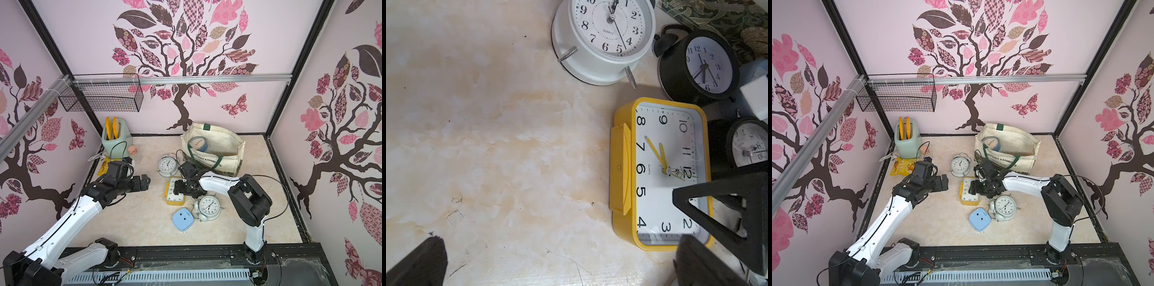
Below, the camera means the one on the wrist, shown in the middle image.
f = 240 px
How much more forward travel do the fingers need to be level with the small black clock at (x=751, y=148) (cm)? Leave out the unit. 18.2
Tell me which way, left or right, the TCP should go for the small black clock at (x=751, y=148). right
